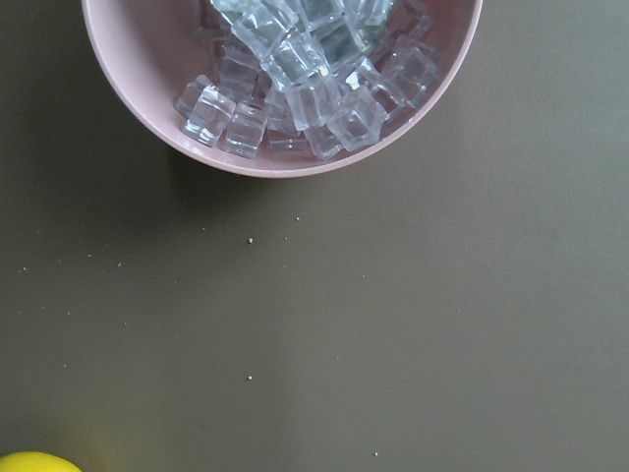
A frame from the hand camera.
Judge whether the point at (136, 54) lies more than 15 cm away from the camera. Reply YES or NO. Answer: YES
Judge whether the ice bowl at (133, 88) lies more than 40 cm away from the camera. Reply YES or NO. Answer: NO
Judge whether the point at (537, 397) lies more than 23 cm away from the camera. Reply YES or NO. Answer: YES
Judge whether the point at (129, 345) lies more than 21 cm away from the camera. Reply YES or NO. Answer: YES
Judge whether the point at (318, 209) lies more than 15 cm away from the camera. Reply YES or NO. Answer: YES
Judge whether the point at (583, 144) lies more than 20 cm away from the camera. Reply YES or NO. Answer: YES
